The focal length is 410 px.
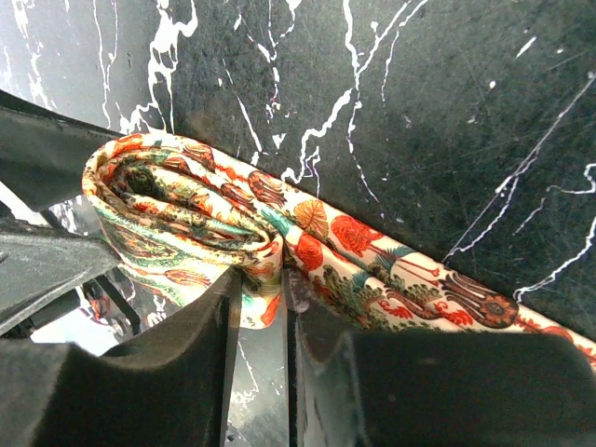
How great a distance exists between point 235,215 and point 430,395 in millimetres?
121

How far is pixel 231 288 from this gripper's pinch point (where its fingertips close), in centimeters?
2.4

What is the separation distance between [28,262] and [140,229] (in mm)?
39

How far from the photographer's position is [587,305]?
0.09 m

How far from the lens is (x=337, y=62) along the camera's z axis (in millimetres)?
103

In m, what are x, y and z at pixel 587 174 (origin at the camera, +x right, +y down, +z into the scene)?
(0.054, -0.009, 0.078)

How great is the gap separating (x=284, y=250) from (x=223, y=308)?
0.03m

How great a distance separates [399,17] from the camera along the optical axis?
0.288ft

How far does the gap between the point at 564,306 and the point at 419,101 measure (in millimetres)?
56

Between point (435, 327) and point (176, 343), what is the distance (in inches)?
2.70

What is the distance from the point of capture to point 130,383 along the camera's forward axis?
0.150ft

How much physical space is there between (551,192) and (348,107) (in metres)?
0.05

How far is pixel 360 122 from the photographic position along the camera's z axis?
4.16 inches

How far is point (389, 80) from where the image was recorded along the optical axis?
95mm

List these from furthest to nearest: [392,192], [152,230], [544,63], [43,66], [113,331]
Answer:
[113,331] → [43,66] → [152,230] → [392,192] → [544,63]

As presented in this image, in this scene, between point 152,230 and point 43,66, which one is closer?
point 152,230

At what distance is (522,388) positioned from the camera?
0.03 m

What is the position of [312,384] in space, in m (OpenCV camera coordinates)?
(0.002, 0.025, 0.063)

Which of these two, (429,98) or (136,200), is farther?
(136,200)

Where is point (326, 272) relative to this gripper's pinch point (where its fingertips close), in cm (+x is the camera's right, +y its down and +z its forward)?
(2.3, -0.4, -2.0)

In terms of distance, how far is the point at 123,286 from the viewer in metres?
0.34

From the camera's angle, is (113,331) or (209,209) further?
(113,331)

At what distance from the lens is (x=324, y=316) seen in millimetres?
95

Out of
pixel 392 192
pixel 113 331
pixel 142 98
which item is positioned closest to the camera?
pixel 392 192

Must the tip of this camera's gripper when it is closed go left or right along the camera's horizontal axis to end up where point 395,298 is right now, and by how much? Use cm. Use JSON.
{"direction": "right", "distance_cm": 4.1}

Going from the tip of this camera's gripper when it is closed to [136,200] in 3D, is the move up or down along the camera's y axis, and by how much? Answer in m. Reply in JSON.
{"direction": "up", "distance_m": 0.028}

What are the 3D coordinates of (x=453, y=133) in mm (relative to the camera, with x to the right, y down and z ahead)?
(34, -20, 91)
